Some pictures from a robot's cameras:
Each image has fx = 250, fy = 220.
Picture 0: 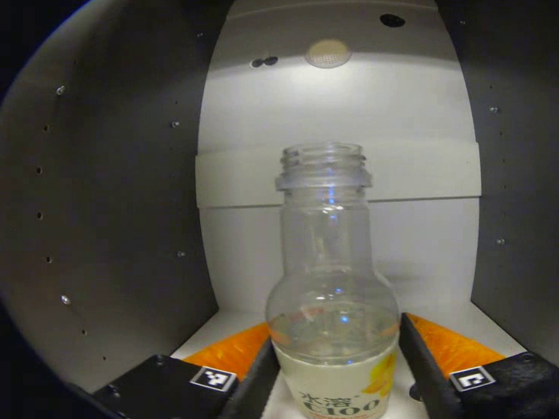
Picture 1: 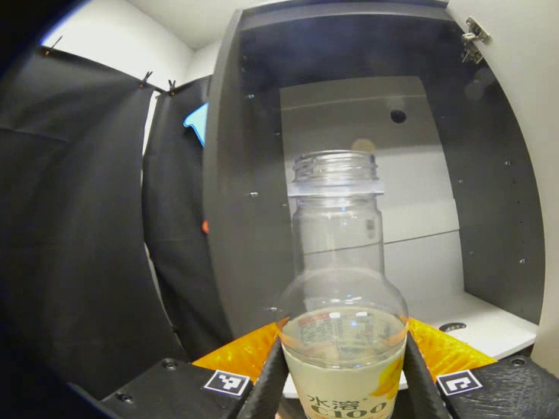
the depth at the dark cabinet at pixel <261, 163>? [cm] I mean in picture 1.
34.3
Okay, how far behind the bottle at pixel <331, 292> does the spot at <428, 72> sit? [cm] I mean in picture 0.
9.9
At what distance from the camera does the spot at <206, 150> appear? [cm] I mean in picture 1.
22.0
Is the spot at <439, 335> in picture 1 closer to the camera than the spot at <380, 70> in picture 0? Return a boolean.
true
